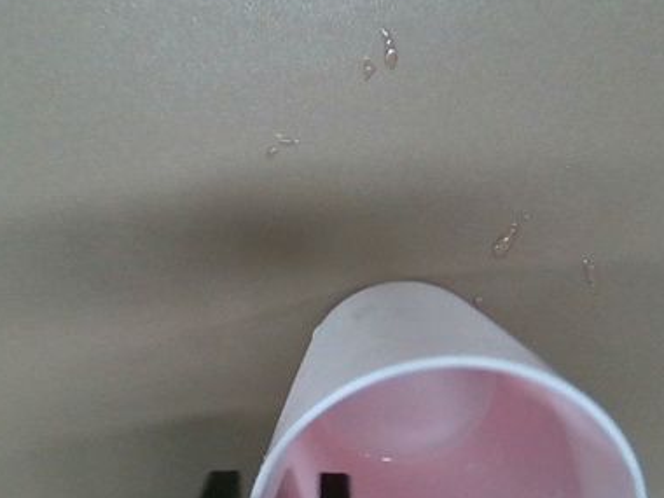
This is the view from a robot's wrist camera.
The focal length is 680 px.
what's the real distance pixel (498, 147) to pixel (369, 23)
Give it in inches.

1.9 inches.

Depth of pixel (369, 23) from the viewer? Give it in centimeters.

18.0 centimeters.

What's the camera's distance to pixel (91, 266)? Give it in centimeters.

19.2 centimeters.

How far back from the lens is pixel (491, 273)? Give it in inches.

7.8 inches.

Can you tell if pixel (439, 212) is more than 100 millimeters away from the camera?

Yes.

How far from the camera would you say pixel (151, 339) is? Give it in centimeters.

19.9 centimeters.

